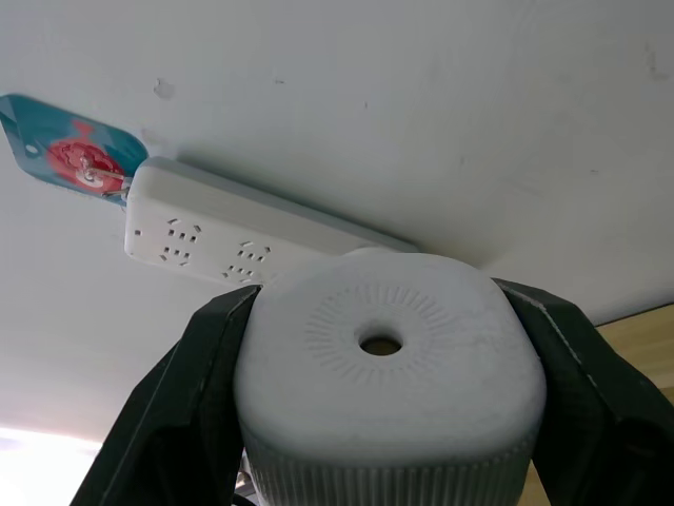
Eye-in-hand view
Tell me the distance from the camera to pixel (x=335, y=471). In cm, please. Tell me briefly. Pixel (x=335, y=471) appears at a camera distance of 6.0 centimetres.
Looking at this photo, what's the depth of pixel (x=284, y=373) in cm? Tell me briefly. The range from the camera to pixel (x=284, y=373) is 7.0 centimetres.
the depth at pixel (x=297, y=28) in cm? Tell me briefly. The image puts pixel (x=297, y=28) at a depth of 16.8 centimetres.
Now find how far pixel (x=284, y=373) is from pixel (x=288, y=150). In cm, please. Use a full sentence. The segment joining pixel (x=288, y=150) and pixel (x=284, y=373) has a length of 17.4 centimetres.
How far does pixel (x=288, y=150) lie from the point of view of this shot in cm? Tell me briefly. The image puts pixel (x=288, y=150) at a depth of 22.5 centimetres.
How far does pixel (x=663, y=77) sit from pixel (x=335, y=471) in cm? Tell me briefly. The Euclidean distance from pixel (x=335, y=471) to pixel (x=663, y=77) measures 22.2 centimetres.
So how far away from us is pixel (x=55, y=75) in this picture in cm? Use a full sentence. The estimated depth of pixel (x=55, y=75) from the camera is 18.8 centimetres.
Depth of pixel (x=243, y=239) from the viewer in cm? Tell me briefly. The camera depth at pixel (x=243, y=239) is 23.6 centimetres.
